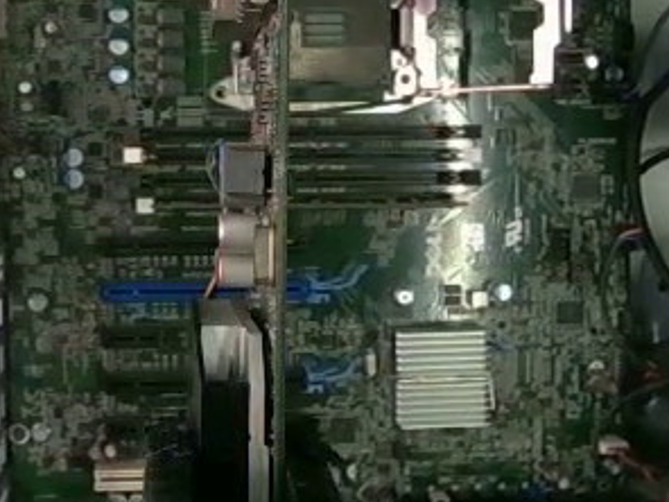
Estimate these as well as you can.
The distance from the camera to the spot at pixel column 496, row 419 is 0.431 meters.
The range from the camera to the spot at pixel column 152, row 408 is 0.399 meters.
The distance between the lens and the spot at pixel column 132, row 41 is 0.378 meters.
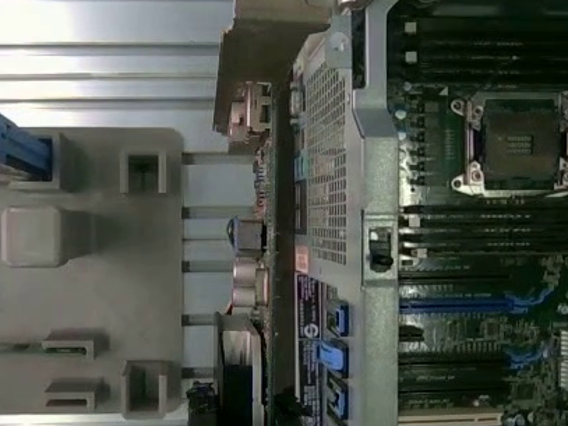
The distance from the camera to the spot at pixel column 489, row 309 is 0.415 meters.
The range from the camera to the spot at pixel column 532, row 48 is 0.424 meters.
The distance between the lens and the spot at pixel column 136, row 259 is 0.390 meters.
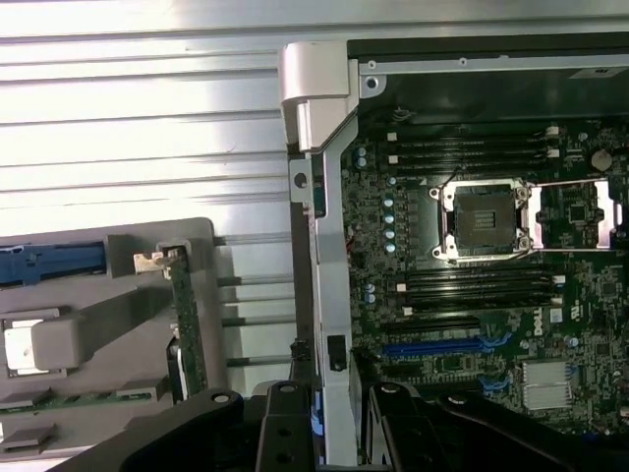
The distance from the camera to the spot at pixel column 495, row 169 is 0.358 meters.
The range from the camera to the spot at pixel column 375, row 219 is 0.357 meters.
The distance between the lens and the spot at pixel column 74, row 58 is 0.365 meters.
